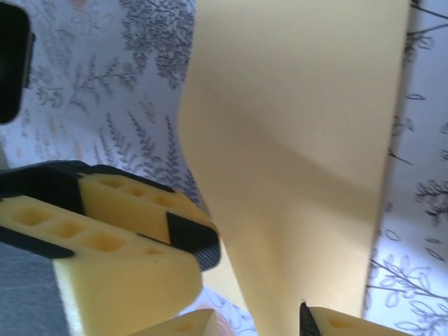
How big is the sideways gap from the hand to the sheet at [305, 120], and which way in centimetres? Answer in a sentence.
Lining my fingers up with the sheet at [305, 120] takes a sideways move of 1.8 centimetres right.
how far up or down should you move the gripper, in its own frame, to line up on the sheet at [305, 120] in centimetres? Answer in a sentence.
In the gripper's own frame, the sheet at [305, 120]'s up/down displacement from the approach line is 4.5 centimetres up.
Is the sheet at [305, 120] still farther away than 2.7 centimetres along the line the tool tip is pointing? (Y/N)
Y
